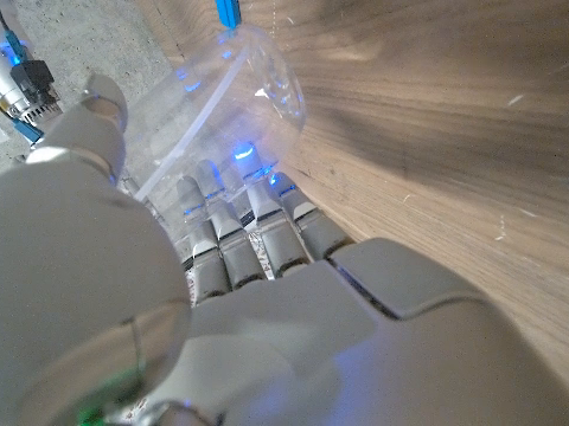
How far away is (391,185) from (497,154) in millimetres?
80

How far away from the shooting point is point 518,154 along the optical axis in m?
0.130

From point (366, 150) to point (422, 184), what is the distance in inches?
1.82

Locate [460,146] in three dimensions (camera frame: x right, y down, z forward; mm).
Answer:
(86, -31, 149)

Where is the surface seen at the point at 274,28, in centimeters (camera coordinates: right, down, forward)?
(-1.0, -13.7, 21.8)

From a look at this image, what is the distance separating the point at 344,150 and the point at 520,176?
12.4 centimetres

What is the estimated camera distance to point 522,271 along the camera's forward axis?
0.165 metres

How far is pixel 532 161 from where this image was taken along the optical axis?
127 millimetres

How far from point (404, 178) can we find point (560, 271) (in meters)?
0.084

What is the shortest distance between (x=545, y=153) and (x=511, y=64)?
1.40 inches

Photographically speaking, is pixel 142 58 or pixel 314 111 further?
pixel 142 58

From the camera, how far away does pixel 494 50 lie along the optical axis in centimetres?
11.4

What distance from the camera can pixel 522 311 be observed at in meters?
0.184

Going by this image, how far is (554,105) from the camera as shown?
0.110 metres

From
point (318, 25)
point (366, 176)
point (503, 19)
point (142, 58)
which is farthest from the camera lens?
point (142, 58)

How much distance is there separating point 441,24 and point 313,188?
241mm

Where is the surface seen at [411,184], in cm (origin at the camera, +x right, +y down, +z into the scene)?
(8.4, -1.8, 19.6)

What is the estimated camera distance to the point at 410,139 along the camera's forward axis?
0.566ft

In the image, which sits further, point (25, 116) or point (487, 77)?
point (25, 116)

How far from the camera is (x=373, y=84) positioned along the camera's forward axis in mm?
171

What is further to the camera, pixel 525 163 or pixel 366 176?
pixel 366 176

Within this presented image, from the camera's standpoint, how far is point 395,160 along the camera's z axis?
7.70 inches

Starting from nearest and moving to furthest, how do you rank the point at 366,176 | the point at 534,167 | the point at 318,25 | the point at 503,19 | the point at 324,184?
the point at 503,19, the point at 534,167, the point at 318,25, the point at 366,176, the point at 324,184
